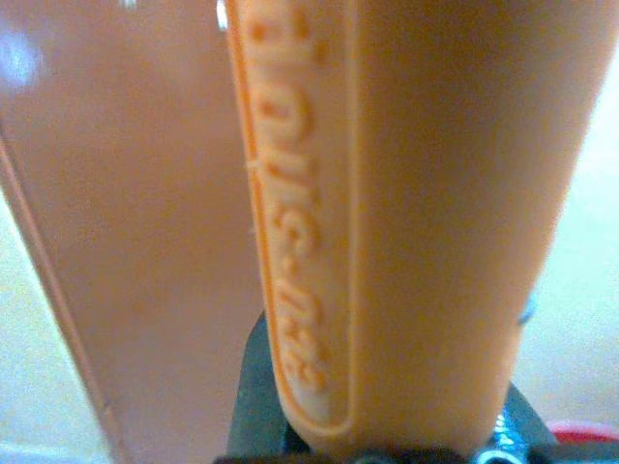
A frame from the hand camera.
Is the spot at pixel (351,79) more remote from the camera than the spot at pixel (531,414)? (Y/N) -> N
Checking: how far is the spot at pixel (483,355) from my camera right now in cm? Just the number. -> 6.1
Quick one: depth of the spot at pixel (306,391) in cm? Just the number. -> 6.7
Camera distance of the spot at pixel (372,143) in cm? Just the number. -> 4.8
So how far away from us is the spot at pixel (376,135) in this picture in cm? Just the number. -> 4.8
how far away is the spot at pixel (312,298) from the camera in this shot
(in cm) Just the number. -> 6.0
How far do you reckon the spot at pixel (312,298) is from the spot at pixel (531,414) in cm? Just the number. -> 4.9
